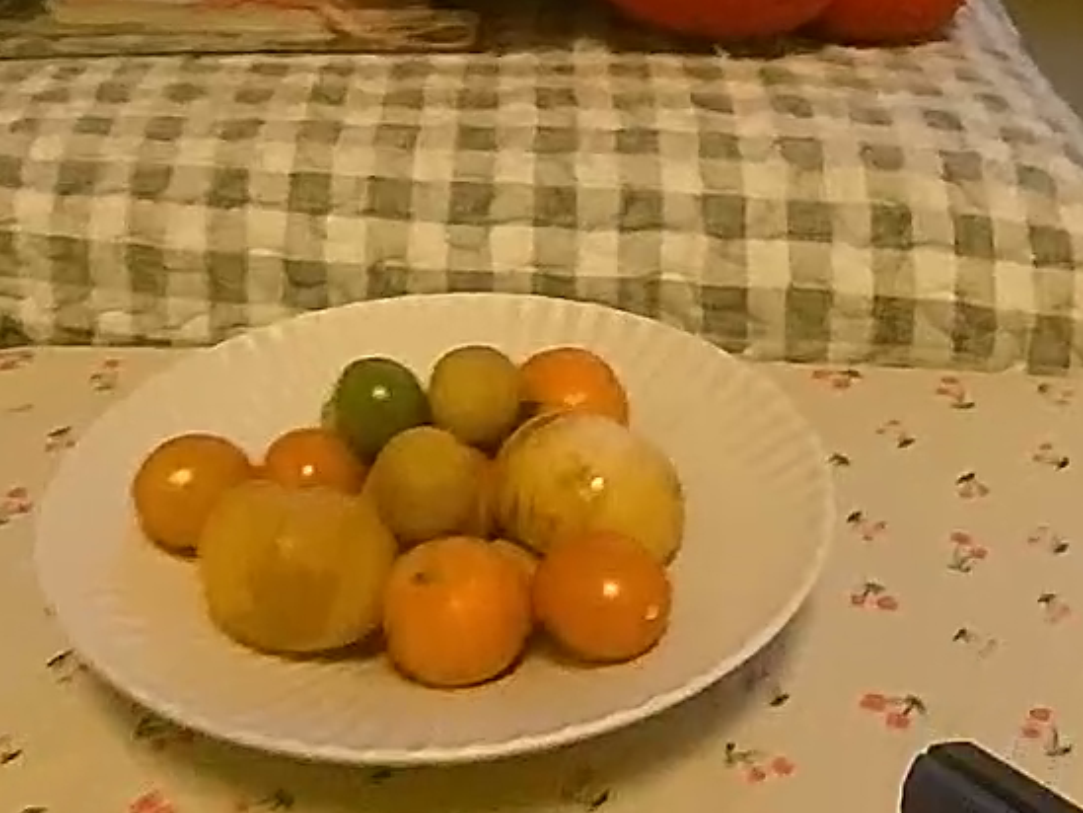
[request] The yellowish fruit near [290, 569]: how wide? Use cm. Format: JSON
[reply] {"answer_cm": 4.7}
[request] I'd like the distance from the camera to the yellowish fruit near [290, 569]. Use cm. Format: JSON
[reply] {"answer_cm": 35.5}
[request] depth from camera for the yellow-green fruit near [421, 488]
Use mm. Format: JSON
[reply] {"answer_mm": 365}
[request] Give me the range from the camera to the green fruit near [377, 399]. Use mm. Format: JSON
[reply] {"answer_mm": 406}
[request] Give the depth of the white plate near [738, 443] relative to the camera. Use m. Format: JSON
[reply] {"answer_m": 0.411}
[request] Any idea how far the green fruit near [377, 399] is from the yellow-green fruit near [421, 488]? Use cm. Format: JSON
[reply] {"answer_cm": 4.8}
